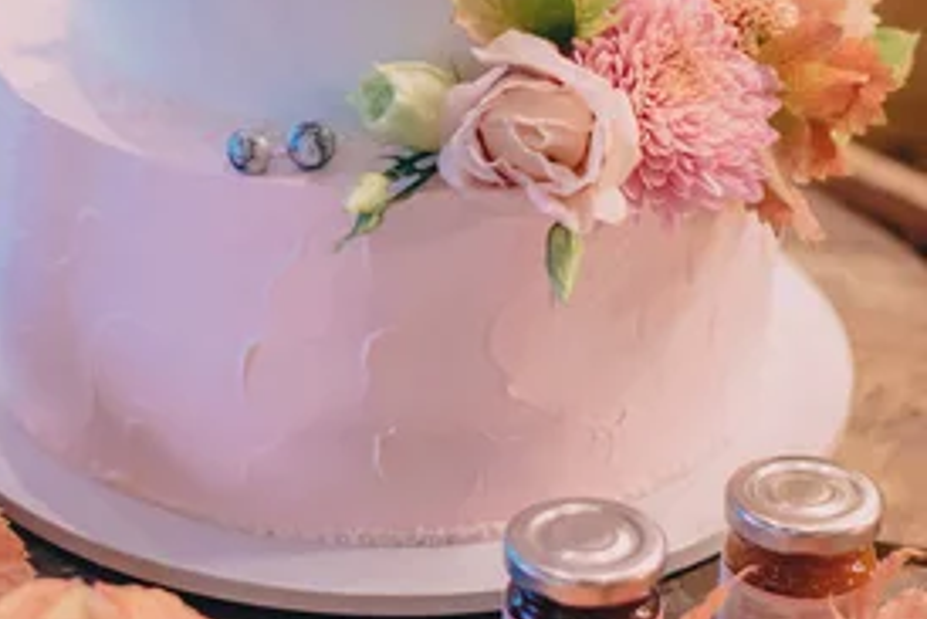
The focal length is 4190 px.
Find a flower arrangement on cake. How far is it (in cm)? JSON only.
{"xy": [641, 89], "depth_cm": 120.8}
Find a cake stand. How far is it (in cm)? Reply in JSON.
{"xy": [323, 569], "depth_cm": 125.6}
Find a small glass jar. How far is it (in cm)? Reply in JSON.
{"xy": [796, 559], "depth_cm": 118.9}
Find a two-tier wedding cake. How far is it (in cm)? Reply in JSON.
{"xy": [390, 32], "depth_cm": 123.6}
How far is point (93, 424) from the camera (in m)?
1.30
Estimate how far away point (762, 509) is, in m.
1.19
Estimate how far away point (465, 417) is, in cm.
125.1
